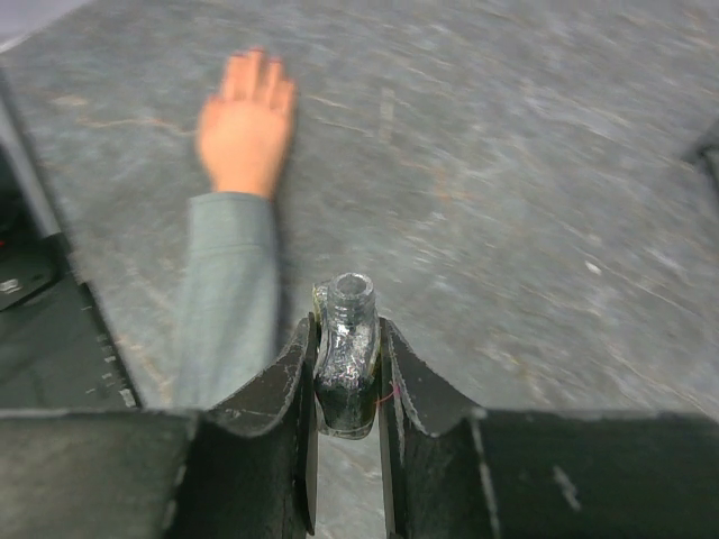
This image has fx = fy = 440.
> Tell me if pixel 391,16 is beyond 100 cm from the camera. Yes or no?
no
> Guess how far the uncapped bottle @ 346,359 is from the lens. A rough figure will do.
Close to 11 cm.
> Is pixel 439,211 less than 20 cm away from where the picture was taken? Yes or no?
no
> If I'm looking through this camera, how far away is pixel 564,39? A rough figure will do.
Somewhere near 44 cm.
> Pixel 385,322 is it farther from camera than pixel 307,138? Yes or no?
no
> Work out how far pixel 600,255 is from the camera's viewpoint. A rough figure will do.
Approximately 35 cm.
